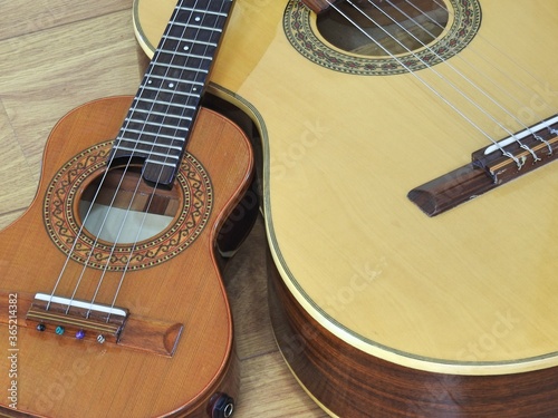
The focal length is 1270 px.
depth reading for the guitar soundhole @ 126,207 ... 81.2 cm
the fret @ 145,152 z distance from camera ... 81.4 cm
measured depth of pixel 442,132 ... 80.6 cm
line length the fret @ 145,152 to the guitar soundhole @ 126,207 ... 3.8 cm
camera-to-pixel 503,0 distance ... 89.1 cm
